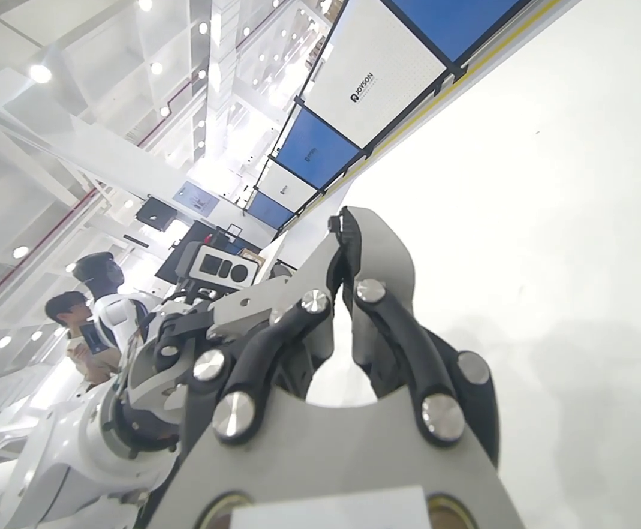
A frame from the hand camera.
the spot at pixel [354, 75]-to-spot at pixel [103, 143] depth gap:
9.1ft
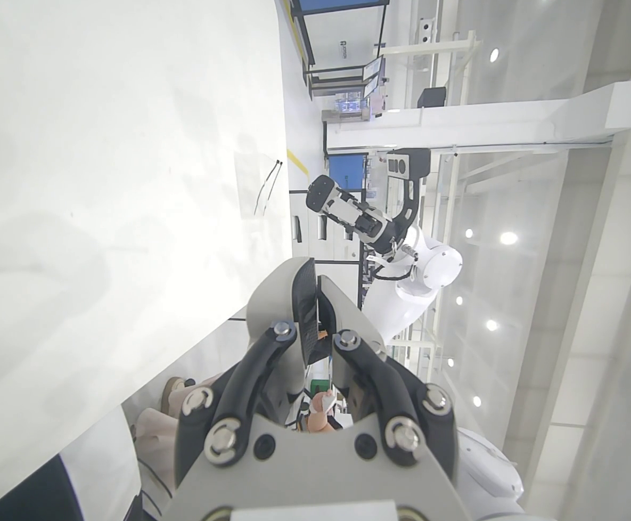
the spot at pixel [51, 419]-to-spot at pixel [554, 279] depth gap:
8.8ft
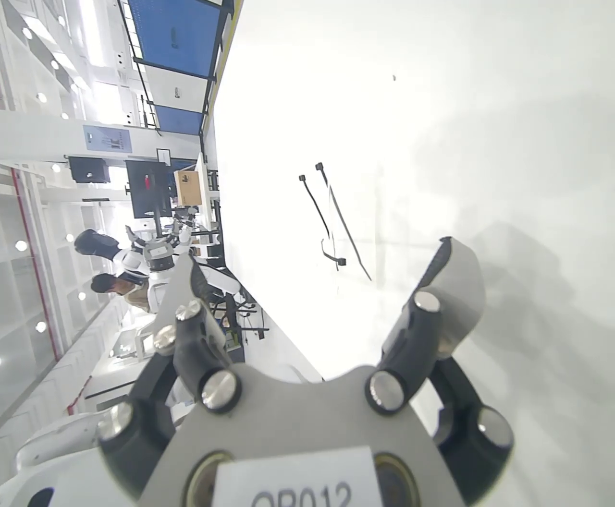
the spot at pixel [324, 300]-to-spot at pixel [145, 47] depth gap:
8.4ft
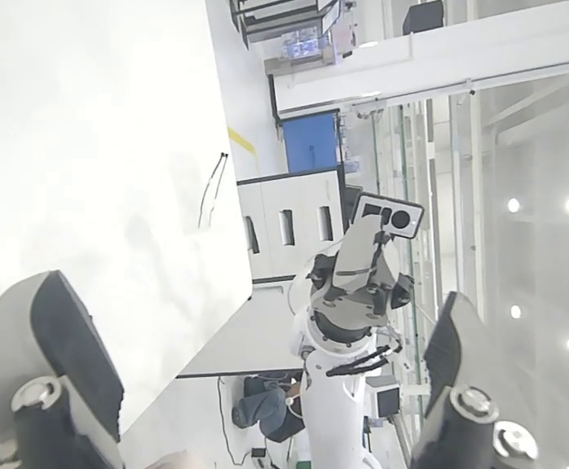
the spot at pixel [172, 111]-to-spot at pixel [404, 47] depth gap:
11.6ft
